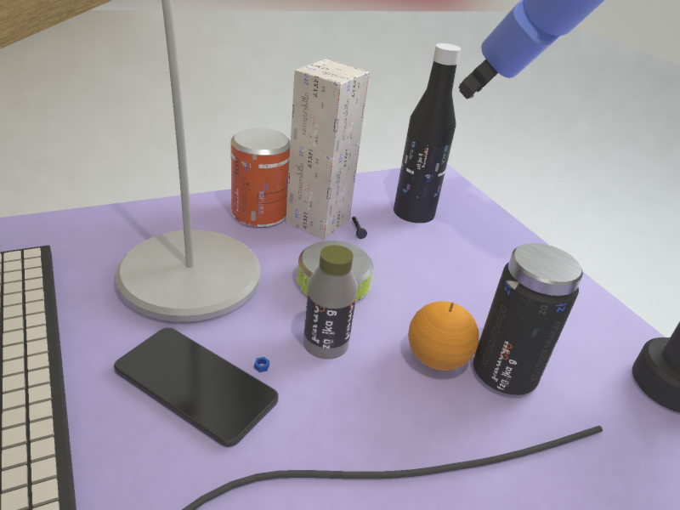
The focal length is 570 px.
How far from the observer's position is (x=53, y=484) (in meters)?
0.408

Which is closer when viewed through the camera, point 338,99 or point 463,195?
point 338,99

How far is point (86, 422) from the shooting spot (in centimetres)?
47.2

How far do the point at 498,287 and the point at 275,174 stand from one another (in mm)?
316

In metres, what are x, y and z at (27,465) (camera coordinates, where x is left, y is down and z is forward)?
(0.231, 0.156, 0.421)

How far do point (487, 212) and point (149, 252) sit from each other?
476 mm

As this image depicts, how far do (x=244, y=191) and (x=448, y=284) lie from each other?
0.275 m

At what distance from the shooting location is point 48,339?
1.721 ft

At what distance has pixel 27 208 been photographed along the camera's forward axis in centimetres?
204.0

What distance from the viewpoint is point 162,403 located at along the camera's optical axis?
19.35 inches

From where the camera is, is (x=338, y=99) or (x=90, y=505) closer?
(x=90, y=505)

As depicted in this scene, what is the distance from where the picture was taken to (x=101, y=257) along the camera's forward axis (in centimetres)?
65.5

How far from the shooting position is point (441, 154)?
0.734 meters

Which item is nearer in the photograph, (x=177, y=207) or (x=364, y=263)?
(x=364, y=263)

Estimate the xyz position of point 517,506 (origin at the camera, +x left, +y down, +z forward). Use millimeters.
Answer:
(-140, 199, 451)

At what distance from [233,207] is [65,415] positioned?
346mm

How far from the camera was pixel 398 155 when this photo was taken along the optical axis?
273.9 cm

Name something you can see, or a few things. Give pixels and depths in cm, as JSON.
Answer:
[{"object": "jar", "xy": [526, 317], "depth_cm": 48.8}, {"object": "phone", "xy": [198, 385], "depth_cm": 50.6}, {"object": "nut", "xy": [262, 361], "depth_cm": 54.4}]
